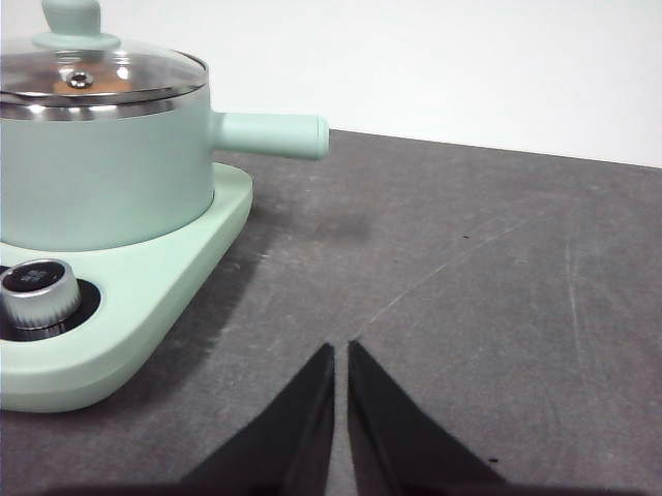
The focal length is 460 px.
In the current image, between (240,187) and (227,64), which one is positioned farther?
(227,64)

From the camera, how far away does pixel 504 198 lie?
0.539m

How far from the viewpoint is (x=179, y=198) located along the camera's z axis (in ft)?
0.998

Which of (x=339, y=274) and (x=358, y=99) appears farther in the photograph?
(x=358, y=99)

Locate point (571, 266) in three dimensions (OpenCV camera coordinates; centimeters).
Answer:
(20.9, 1.8, 42.1)

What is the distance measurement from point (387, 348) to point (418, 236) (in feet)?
0.536

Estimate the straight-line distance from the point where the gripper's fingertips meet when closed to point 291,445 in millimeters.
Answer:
49

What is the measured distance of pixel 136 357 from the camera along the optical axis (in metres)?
0.236

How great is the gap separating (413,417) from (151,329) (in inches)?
7.74

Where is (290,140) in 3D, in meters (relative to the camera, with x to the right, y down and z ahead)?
(-0.034, -0.074, 0.325)

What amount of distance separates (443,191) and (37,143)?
1.340ft

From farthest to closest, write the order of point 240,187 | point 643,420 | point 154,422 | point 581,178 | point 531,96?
point 531,96, point 581,178, point 240,187, point 643,420, point 154,422

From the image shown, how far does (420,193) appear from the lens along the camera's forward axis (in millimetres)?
532

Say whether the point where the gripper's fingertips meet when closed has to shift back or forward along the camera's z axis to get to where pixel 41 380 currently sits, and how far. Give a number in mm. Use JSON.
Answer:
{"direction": "forward", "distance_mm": 81}

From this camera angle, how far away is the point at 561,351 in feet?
1.056

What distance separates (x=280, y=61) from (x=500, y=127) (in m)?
0.335

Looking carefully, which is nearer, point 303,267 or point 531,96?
point 303,267

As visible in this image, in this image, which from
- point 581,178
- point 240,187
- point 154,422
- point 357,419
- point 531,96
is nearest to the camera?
point 357,419

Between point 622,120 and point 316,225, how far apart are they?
19.21 inches

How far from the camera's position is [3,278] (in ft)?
0.733

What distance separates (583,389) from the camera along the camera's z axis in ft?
0.967

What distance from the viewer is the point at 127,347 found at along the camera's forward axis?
22.8 cm

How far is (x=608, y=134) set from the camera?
66.3cm

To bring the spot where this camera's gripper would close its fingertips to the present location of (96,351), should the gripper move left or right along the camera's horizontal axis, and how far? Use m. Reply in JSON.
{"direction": "left", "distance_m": 0.112}

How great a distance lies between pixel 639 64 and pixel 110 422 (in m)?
0.717

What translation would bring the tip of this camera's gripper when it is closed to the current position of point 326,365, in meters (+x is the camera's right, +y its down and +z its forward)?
(-0.004, -0.002, -0.017)

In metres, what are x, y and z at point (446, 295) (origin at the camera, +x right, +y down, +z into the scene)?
(0.085, 0.038, 0.368)
